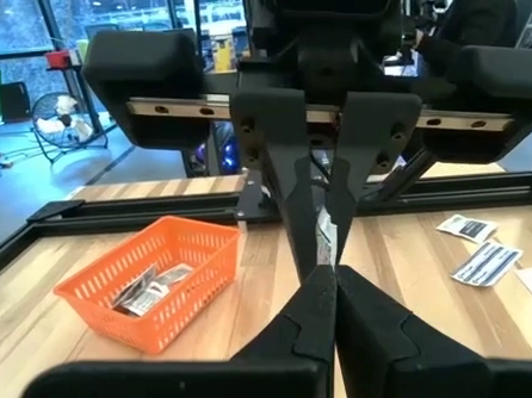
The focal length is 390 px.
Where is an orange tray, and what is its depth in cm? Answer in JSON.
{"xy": [186, 242], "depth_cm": 47.2}
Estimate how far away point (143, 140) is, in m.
0.178
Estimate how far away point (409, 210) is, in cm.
54.9
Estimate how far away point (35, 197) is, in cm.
298.8
